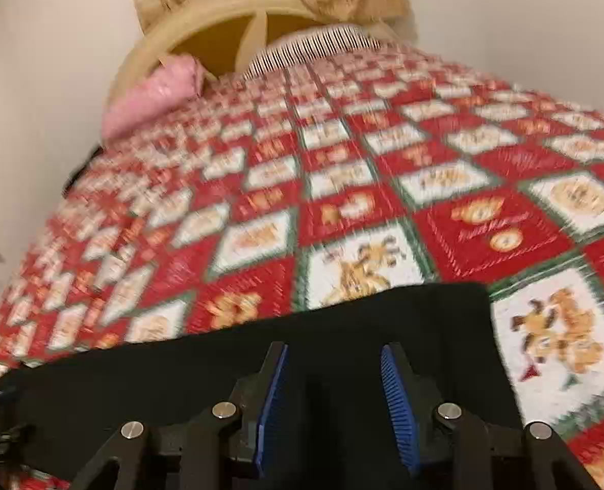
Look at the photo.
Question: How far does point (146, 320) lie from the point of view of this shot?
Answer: 269 millimeters

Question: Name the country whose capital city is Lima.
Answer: Peru

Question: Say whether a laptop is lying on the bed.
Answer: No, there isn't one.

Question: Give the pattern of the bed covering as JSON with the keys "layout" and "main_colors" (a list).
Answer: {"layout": "checkered squares with cartoon-like animal pictures", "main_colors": ["red", "white", "green"]}

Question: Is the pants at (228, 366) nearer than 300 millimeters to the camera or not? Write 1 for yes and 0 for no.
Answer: 1

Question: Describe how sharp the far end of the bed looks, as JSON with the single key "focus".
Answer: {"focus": "blurry"}

